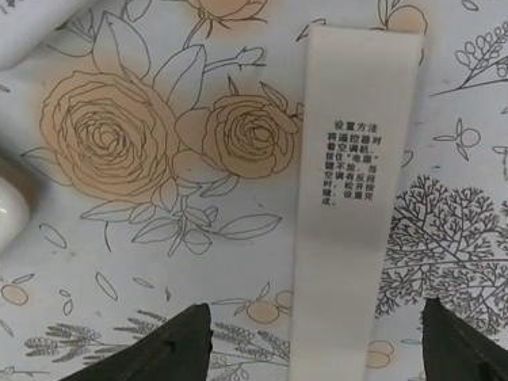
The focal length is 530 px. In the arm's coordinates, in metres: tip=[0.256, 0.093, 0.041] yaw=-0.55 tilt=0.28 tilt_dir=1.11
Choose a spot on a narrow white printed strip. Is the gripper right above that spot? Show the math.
Narrow white printed strip: at (347, 187)
Going straight down, the gripper lands at: (320, 251)
Offset right in the image ~ 0.008 m
Offset up in the image ~ 0.024 m
Image right, in the arm's axes = (cos(yaw), sin(yaw)) = (cos(-0.55), sin(-0.55)) = (0.853, -0.523)
Image up, in the arm's axes = (-sin(yaw), cos(yaw)) = (0.523, 0.853)
Move = offset right * image right + offset up * image up = 0.008 * (0.853, -0.523) + 0.024 * (0.523, 0.853) = (0.019, 0.016) m
Goal = tip + move = (0.256, 0.093) + (0.019, 0.016) = (0.275, 0.109) m
Distance to move = sqrt(0.019**2 + 0.016**2) = 0.025 m
Lined up (within 0.02 m)? 0.025 >= 0.02, so no
